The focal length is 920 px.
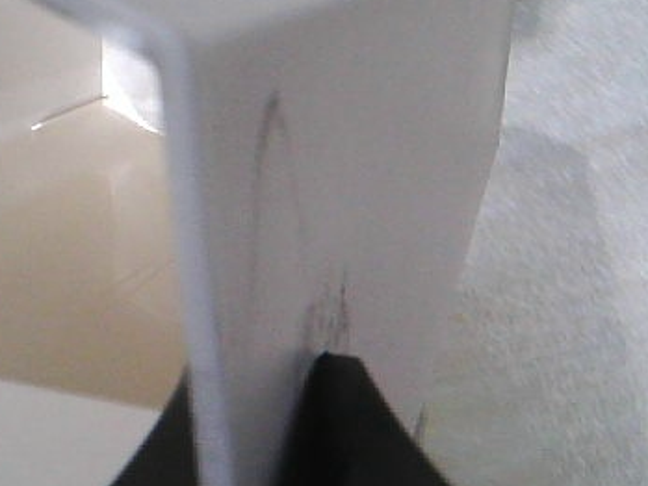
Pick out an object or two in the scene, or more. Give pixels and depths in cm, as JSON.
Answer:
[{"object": "thin bin wall", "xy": [324, 60], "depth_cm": 9.8}]

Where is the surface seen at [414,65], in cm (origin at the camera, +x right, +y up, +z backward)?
(1.4, 2.7, -14.1)

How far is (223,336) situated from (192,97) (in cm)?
2.4

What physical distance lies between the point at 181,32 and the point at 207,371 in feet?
0.111

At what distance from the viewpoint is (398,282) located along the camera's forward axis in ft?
0.539

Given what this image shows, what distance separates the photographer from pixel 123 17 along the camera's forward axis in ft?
0.228

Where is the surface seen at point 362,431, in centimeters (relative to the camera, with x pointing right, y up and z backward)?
(0.4, -1.9, -9.6)

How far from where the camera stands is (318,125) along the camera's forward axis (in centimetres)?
10.1

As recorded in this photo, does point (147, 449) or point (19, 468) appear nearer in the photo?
point (147, 449)

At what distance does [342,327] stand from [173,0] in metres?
0.066

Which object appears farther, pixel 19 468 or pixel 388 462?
pixel 19 468

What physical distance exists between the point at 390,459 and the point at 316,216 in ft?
0.098

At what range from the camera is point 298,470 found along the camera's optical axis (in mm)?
113

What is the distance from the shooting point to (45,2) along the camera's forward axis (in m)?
0.073

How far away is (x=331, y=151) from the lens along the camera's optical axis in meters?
0.108

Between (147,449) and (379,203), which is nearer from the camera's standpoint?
(147,449)

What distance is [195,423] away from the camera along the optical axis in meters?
0.096

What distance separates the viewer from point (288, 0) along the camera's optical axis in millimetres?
90
